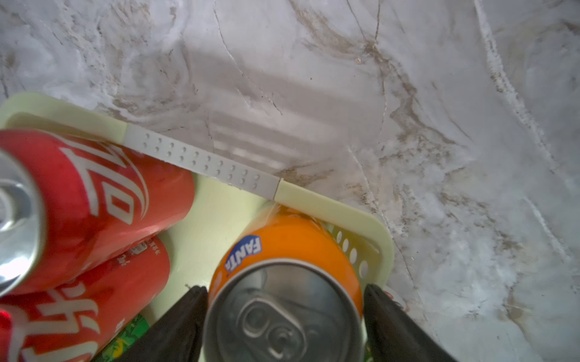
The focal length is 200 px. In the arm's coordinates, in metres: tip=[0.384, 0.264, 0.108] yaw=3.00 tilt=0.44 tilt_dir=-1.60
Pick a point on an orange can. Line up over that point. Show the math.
Orange can: at (285, 311)
Going straight down, the gripper lands at: (287, 296)
Gap right in the picture ≈ 0.001 m
Gap up in the picture ≈ 0.009 m (as if seen from straight overhead; perspective puts the point's pixel below the landing spot)
Picture right, in the arm's axes = (cos(yaw), sin(yaw)) = (cos(3.00), sin(3.00)) = (-0.990, 0.141)
Picture up, in the arm's axes = (-sin(yaw), cos(yaw)) = (-0.141, -0.990)
Move = gap right × picture right + gap up × picture up = 0.001 × (-0.990, 0.141) + 0.009 × (-0.141, -0.990) = (-0.002, -0.009) m
Target = tip + move = (0.384, 0.264) + (-0.002, -0.009) = (0.382, 0.255) m
Length of the move = √((-0.002)² + (-0.009)²) = 0.009 m
Lined up before the move (within 0.02 m)? 0.009 < 0.02, so yes
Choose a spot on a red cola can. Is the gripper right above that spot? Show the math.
Red cola can: at (89, 195)
Going straight down, the gripper lands at: (287, 296)
Gap right in the picture ≈ -0.080 m
Gap up in the picture ≈ 0.044 m
Picture right, in the arm's axes = (cos(yaw), sin(yaw)) = (cos(3.00), sin(3.00)) = (-0.990, 0.141)
Picture up, in the arm's axes = (-sin(yaw), cos(yaw)) = (-0.141, -0.990)
Move = gap right × picture right + gap up × picture up = -0.080 × (-0.990, 0.141) + 0.044 × (-0.141, -0.990) = (0.073, -0.055) m
Target = tip + move = (0.384, 0.264) + (0.073, -0.055) = (0.457, 0.209) m
Length of the move = √(0.073² + (-0.055)²) = 0.091 m
Lined up (within 0.02 m)? 0.091 ≥ 0.02, so no
